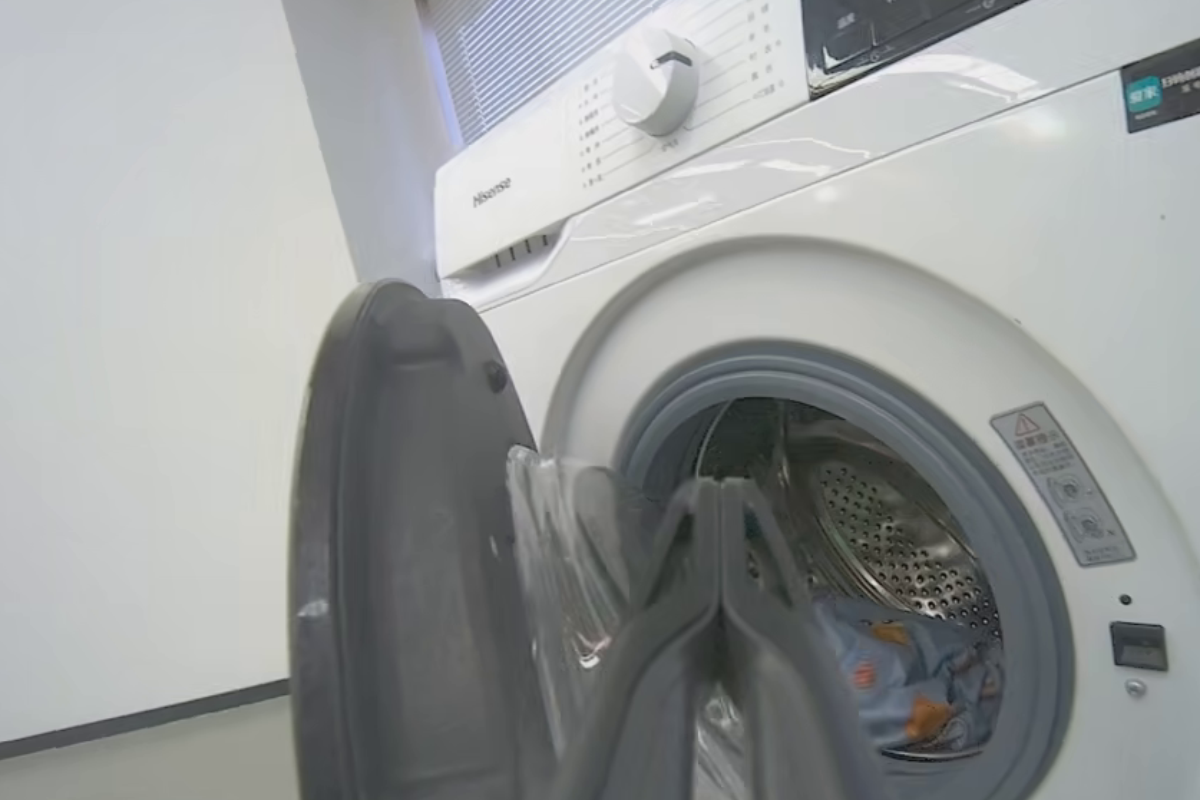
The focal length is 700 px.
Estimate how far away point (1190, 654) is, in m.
0.287
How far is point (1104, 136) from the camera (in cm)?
25.9
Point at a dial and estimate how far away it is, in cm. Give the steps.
Location: (654, 83)
Edges: (633, 125), (677, 36)
Size in the image = √((677 − 633)² + (125 − 36)²) = 99 px
True size ≈ 5.5 cm
Distance from the camera = focal length × true size ÷ size in the image = 700 × 5.5 ÷ 99 = 38.9 cm
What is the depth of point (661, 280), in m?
0.453
